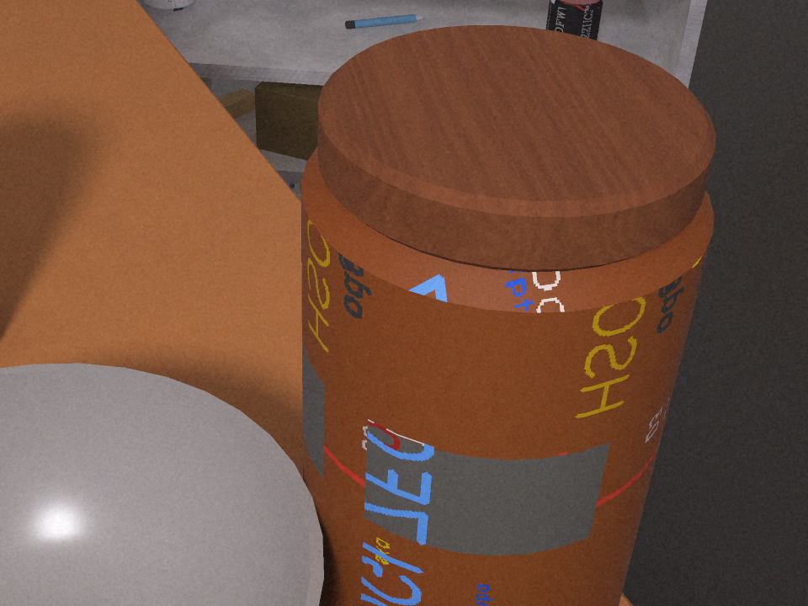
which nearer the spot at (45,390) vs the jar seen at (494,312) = the jar seen at (494,312)
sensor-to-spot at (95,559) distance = 30.9 cm
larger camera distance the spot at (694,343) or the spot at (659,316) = the spot at (694,343)
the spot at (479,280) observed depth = 20.4 cm
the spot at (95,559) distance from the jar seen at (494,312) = 16.1 cm
